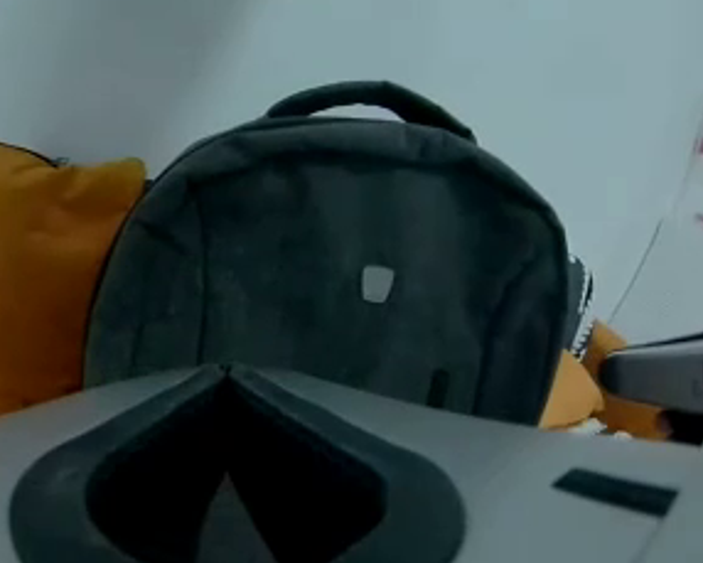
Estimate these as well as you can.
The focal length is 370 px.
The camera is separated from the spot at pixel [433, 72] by 50.2 cm.
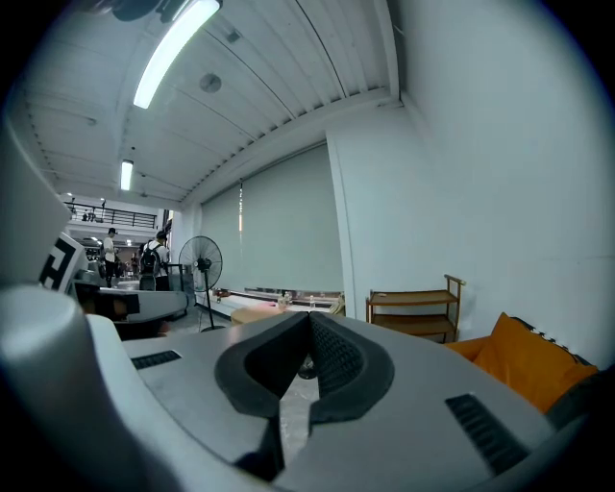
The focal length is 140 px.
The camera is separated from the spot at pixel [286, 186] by 201.0 cm.
